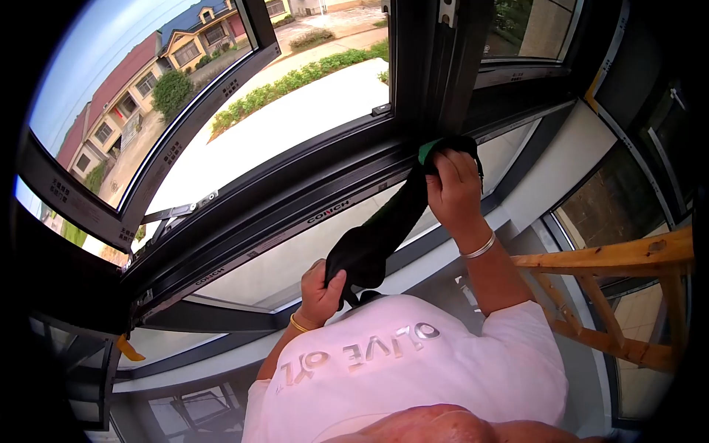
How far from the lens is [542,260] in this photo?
596 mm

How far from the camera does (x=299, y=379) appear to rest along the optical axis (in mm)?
222

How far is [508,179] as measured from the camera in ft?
3.164

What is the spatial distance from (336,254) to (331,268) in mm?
21

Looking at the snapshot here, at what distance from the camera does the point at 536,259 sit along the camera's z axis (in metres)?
0.639

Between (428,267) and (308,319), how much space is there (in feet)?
2.802

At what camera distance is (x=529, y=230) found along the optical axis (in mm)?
1131

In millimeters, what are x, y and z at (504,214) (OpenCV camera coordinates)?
(809, -52, 1121)

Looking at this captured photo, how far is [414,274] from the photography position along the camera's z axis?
1.076 metres

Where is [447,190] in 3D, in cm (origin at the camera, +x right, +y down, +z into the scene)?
(10.8, -4.2, 27.7)

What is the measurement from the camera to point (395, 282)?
3.494 ft

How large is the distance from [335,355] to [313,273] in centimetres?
13.0

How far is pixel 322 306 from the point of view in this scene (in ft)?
1.083

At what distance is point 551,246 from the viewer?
1022 millimetres

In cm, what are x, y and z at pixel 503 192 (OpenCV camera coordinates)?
(75.8, -16.4, 104.8)
